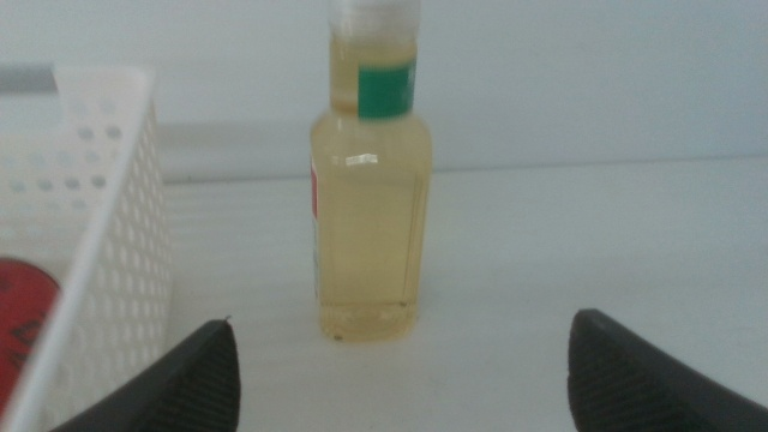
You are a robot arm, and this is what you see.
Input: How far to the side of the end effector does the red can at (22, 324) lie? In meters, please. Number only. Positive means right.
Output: -0.169
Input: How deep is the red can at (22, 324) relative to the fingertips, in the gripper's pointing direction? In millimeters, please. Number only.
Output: 114
